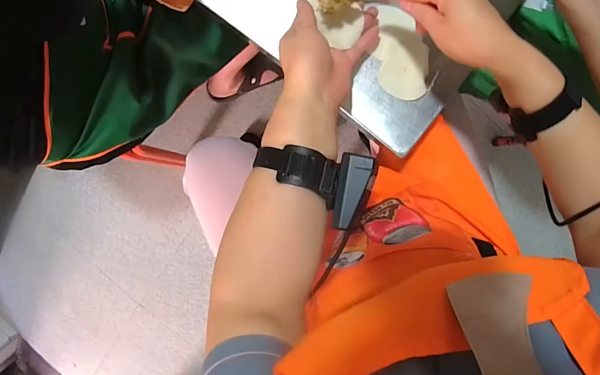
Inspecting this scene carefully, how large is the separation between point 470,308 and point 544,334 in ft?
0.190

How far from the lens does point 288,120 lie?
1.137 ft

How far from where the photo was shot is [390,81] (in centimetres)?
44.6

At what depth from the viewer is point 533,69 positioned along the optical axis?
276mm

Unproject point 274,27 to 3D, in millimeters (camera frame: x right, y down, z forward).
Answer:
(-33, -200, 449)

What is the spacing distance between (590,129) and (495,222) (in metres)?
0.266

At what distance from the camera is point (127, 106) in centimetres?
47.5

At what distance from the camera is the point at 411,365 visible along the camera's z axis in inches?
8.44

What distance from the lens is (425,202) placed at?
1.714ft

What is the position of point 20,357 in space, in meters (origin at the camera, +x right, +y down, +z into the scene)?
(-1.165, 0.708, 1.146)

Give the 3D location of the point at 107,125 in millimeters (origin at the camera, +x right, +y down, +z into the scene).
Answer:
(-263, -84, 471)

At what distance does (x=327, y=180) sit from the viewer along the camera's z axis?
350 mm

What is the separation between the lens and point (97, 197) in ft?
3.631

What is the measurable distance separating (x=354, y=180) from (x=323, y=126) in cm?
5.8

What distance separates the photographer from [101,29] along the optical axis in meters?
0.431

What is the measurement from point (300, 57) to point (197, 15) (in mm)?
235
